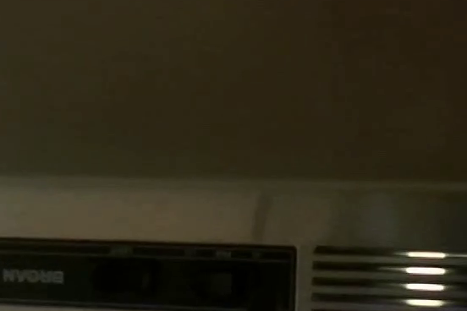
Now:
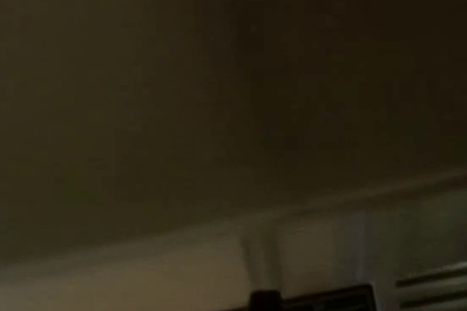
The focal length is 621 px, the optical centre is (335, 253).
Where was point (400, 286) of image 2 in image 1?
[317, 253]
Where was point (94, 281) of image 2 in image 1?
[100, 200]
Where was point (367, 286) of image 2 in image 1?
[293, 248]
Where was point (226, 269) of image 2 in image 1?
[197, 212]
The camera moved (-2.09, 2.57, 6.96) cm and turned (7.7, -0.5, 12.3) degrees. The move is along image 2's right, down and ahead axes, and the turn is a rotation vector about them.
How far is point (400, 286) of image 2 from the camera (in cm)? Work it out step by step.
Match in image 1: (317, 253)
Lens distortion: small
Without the rotation = (317, 253) rotated by (-7.7, 0.5, -12.3) degrees = (332, 340)
Shift in x = 332 - 400 = -68 px
Pixels from centre = 332 - 335 = -3 px
Depth = (focal length * move right - pixels from centre * move ahead) / shift = (621 * (-2.09) - (-3) * 6.96) / (-68) = (-1297.89 - (-20.88)) / (-68) = -1277.01 / (-68) = 18.8 cm
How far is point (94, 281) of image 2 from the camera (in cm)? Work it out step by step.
Match in image 1: (100, 200)
Lens distortion: small
Without the rotation = (100, 200) rotated by (-7.7, 0.5, -12.3) degrees = (108, 334)
Shift in y = 334 - 281 = 53 px
Pixels from centre = 334 - 253 = 81 px
Depth = (focal length * move down - pixels from centre * move ahead) / shift = (621 * 2.57 - 81 * 6.96) / 53 = (1595.97 - 563.76) / 53 = 1032.21 / 53 = 19.5 cm
